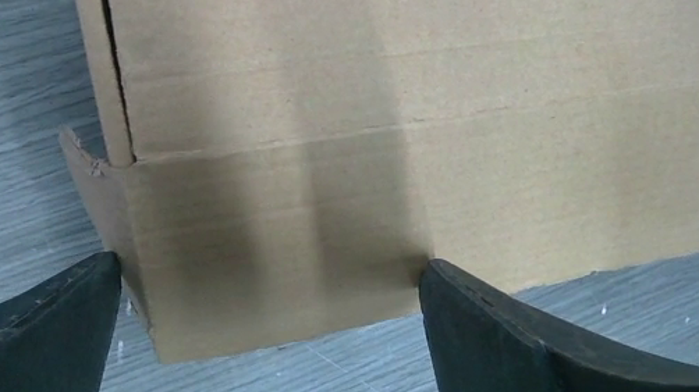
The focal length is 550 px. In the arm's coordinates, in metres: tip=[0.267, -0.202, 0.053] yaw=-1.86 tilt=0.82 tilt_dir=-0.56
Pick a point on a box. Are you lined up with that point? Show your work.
Box: at (366, 71)
Spot straight below the gripper: (265, 262)
Gap right in the picture: about 0.020 m
Gap up in the picture: about 0.050 m
Picture right, in the arm's axes = (cos(yaw), sin(yaw)) = (cos(-1.86), sin(-1.86)) = (-0.285, -0.958)
Picture up, in the arm's axes = (-sin(yaw), cos(yaw)) = (0.958, -0.285)
Move = gap right * picture right + gap up * picture up = 0.020 * (-0.285, -0.958) + 0.050 * (0.958, -0.285) = (0.042, -0.033) m
New position = tip + move = (0.267, -0.202) + (0.042, -0.033) = (0.309, -0.235) m
Length of the move = sqrt(0.042^2 + (-0.033)^2) = 0.053 m
Lined up (within 0.02 m)? 0.053 >= 0.02, so no
